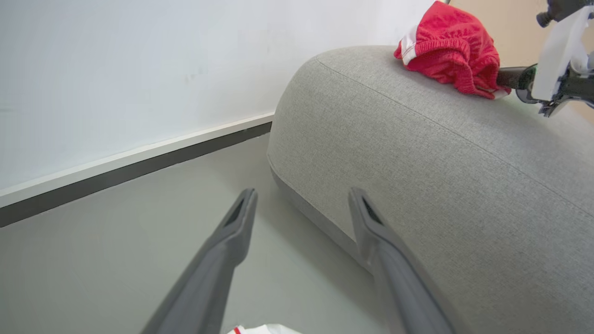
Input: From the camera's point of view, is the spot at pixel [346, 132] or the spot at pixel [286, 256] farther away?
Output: spot at pixel [286, 256]
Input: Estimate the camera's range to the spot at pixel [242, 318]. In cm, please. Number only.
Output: 34.4
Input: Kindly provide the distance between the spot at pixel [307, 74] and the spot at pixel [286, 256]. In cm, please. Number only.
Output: 33.3
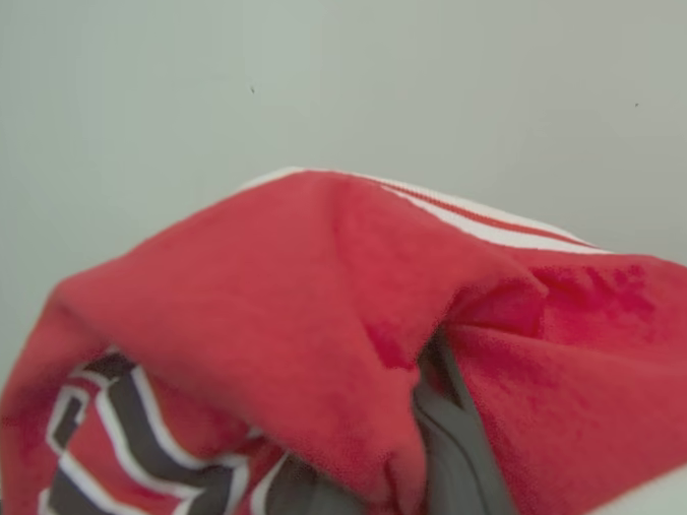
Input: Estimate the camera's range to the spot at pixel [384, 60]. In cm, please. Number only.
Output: 64.9
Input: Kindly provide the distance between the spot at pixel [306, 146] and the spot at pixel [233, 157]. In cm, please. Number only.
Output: 9.4
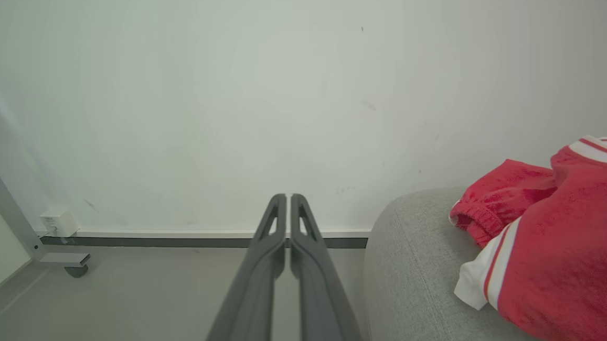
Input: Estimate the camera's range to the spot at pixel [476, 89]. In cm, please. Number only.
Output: 57.3
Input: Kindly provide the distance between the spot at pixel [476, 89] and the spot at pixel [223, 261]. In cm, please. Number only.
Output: 80.0
